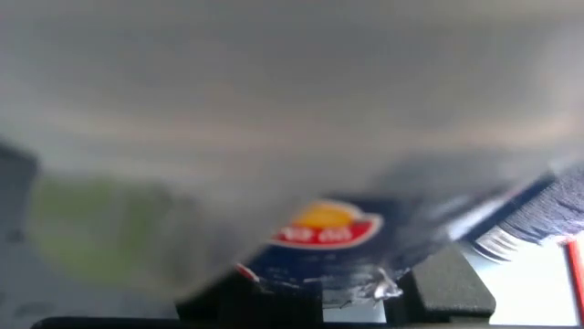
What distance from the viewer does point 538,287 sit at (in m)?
0.221

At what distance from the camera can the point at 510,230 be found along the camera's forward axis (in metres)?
0.201

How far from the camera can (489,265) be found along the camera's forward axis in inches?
8.94

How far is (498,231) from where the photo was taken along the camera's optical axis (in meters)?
0.206

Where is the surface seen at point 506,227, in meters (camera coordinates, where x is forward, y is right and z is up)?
(0.200, 0.146, -0.040)

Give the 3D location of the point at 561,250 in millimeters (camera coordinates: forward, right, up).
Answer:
(236, 216, -66)

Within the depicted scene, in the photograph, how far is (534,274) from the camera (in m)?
0.226

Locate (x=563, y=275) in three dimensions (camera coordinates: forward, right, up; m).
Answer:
(0.226, 0.208, -0.082)

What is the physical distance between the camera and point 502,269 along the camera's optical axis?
0.744 ft

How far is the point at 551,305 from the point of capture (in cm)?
21.4

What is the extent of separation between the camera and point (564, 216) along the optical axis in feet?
0.580

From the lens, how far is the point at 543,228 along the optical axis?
0.624 ft
